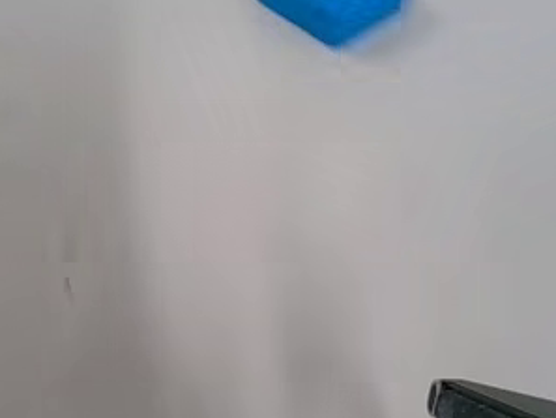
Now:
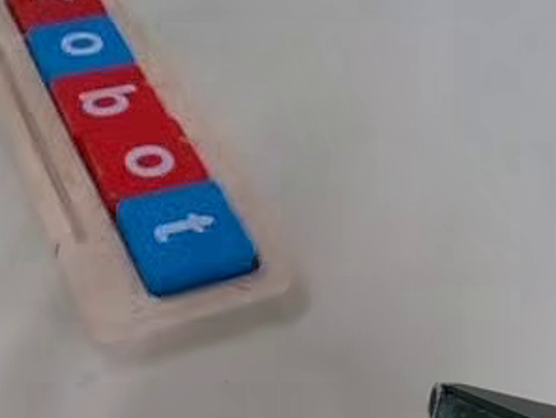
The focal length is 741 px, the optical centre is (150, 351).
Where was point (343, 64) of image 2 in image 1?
out of view
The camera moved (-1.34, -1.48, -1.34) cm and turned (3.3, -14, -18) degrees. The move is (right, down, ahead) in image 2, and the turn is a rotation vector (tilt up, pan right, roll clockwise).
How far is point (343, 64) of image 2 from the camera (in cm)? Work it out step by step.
Match in image 1: out of view, so can't triangulate
Depth ≈ 24.3 cm
